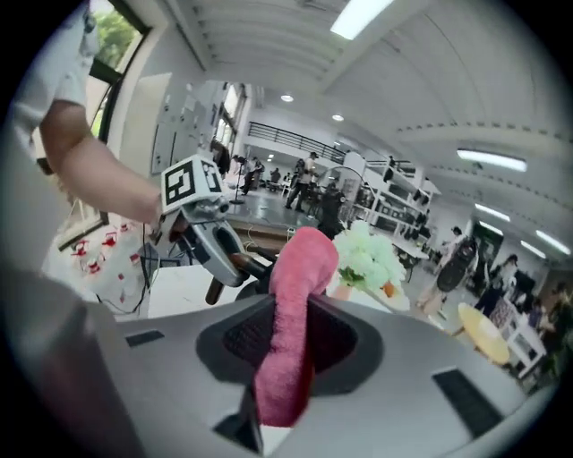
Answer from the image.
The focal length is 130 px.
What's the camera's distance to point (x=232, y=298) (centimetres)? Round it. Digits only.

35

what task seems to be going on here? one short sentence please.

a gripper seems to be picking up or moving a soft pink item, maybe a cloth.

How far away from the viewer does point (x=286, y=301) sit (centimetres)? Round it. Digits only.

9

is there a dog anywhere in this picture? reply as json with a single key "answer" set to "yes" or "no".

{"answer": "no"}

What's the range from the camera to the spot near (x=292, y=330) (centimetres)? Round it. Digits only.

8

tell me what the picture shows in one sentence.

a fisheye view from a gripper with a fuzzy pink item in front of it, another hand-held gripper with a marker cube, some pale flowers, and a big white room with people in the background.

